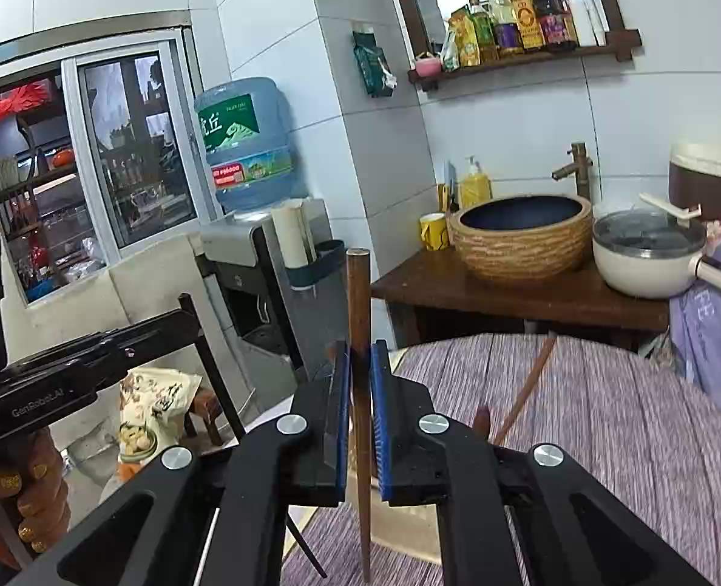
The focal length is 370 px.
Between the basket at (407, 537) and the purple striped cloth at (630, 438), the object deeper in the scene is the purple striped cloth.
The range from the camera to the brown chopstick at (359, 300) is 11.8 centimetres.
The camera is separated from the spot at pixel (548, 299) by 74.7 centimetres.
